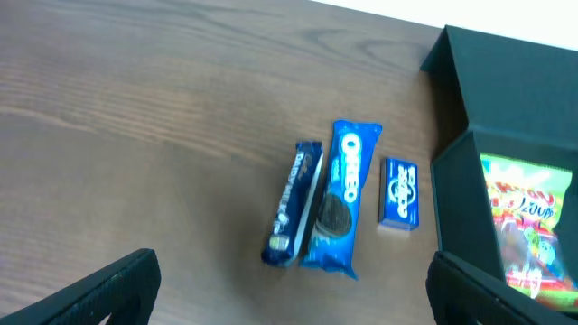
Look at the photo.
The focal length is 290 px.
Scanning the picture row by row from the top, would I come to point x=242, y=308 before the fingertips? No.
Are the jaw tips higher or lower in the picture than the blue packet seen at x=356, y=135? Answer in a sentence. In the picture, the jaw tips appear lower than the blue packet seen at x=356, y=135.
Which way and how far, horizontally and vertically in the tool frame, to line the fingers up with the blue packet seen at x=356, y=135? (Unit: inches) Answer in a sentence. Go 2.9 inches to the right and 1.9 inches down.
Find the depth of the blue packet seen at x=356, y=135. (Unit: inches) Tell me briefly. About 13.2 inches from the camera.
